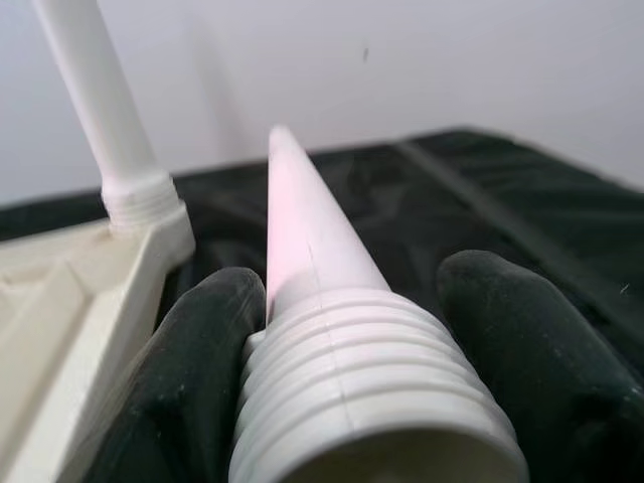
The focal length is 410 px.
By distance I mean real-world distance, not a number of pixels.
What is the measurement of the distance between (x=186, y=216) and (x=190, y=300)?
256mm

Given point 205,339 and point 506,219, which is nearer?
point 205,339

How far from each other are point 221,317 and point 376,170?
36.2cm

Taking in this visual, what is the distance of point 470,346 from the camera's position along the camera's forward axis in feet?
0.26

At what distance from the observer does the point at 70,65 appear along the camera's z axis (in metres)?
0.24

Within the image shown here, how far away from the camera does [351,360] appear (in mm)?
60

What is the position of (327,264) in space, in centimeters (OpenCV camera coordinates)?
(0.2, 0.7, 10.3)

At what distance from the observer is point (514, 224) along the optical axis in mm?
271

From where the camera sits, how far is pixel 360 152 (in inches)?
17.62

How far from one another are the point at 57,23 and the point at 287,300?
238 mm

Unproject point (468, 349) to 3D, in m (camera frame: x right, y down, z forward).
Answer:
(0.029, 0.022, 0.078)

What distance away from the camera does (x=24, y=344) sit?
21.0 cm

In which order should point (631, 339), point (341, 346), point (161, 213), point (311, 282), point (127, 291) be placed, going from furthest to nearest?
1. point (161, 213)
2. point (127, 291)
3. point (631, 339)
4. point (311, 282)
5. point (341, 346)

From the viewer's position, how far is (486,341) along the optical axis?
0.239 feet

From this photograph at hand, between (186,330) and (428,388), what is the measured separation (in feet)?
0.13

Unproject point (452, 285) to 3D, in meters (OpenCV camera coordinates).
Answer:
(0.029, 0.011, 0.089)

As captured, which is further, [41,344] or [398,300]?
[41,344]

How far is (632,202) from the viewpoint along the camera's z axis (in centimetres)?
27.2

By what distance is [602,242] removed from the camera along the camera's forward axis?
0.24 meters

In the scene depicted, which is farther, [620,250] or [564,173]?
[564,173]

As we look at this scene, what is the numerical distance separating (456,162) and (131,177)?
294 millimetres

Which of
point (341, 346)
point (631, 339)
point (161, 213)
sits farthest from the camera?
point (161, 213)
